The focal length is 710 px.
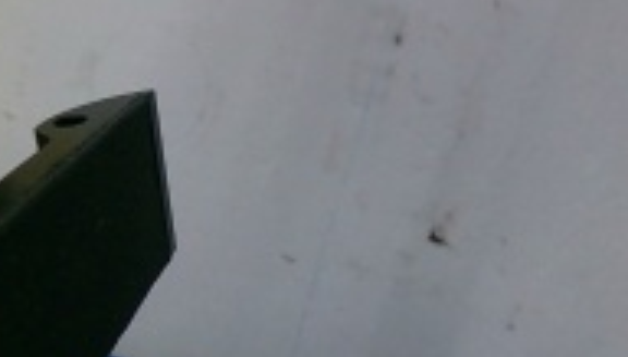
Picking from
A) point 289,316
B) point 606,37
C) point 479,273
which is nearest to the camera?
point 606,37

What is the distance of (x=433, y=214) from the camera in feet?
0.869

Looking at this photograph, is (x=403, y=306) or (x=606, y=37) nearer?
(x=606, y=37)

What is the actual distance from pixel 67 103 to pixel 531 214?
0.189 meters

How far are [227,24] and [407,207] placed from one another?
0.327ft

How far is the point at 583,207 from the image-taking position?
250mm

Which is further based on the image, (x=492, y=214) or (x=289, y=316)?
(x=289, y=316)

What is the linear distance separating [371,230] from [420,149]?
0.119 feet

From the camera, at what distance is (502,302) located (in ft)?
0.857

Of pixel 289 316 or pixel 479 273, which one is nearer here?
pixel 479 273

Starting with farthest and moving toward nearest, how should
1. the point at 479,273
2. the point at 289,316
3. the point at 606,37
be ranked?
the point at 289,316
the point at 479,273
the point at 606,37

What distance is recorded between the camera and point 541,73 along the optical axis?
0.249 metres

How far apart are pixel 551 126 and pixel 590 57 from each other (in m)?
0.029

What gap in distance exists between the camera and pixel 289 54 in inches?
10.81

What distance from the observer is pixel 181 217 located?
0.958ft

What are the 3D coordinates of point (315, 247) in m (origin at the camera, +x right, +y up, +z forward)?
(0.002, -0.026, 0.278)

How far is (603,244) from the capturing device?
24.9cm

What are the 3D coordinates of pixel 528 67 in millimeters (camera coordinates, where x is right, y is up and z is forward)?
(79, 41, 250)

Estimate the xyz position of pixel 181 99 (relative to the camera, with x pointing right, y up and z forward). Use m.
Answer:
(-0.050, 0.031, 0.288)

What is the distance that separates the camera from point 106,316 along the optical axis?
9.3cm

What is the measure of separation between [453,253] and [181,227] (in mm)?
107

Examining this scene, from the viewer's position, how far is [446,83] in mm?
259

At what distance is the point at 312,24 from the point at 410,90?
0.150 feet
